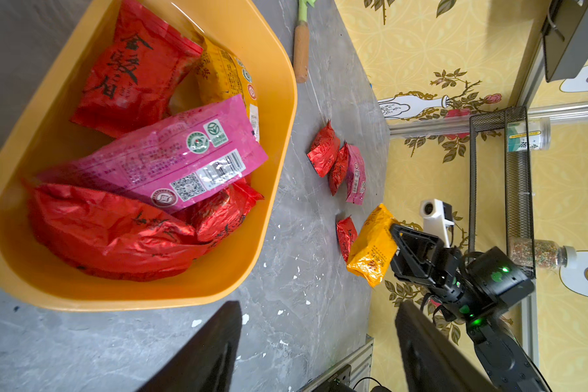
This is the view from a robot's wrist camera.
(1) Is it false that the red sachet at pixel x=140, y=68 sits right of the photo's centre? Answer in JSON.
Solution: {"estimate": "yes"}
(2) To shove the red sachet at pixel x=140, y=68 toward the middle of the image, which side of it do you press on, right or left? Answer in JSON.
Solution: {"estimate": "left"}
